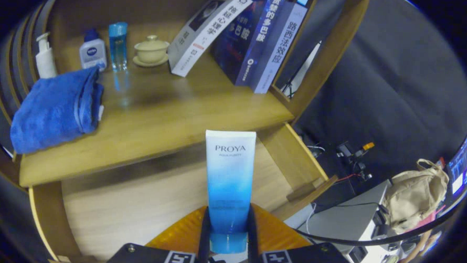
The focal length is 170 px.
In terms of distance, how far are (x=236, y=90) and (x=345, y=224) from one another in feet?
2.28

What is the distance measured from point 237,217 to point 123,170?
273 mm

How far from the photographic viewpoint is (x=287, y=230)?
9.0 centimetres

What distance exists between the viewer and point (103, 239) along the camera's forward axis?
0.18 meters

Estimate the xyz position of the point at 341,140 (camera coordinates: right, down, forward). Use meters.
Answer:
(0.641, 0.048, 0.878)

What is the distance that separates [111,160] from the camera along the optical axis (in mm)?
181

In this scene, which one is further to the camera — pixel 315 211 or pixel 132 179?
pixel 315 211

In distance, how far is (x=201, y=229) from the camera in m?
0.10

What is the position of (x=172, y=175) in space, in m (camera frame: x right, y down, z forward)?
(-0.118, 0.095, 0.306)

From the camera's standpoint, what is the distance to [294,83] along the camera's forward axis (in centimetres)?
118.1

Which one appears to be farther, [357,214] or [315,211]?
[315,211]

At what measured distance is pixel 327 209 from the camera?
0.71 metres

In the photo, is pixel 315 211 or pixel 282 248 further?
pixel 315 211

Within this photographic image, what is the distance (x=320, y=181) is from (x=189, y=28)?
0.45 metres

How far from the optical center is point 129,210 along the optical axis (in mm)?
234

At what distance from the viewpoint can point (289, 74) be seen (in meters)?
1.03

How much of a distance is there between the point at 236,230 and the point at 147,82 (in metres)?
0.34
